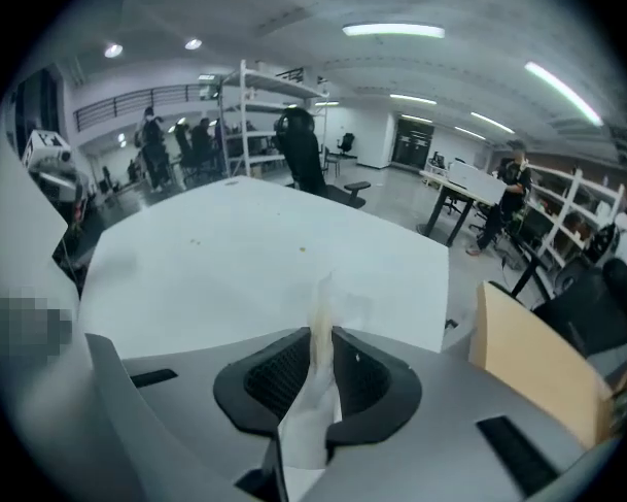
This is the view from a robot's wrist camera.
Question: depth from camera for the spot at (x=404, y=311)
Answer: 159 millimeters.

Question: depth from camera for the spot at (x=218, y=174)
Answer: 2860 millimeters.

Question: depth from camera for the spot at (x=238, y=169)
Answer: 2091 millimeters.

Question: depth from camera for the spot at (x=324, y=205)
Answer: 381 millimeters.

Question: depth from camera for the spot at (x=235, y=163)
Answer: 2196 millimeters.

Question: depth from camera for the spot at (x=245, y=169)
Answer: 2008 millimeters.

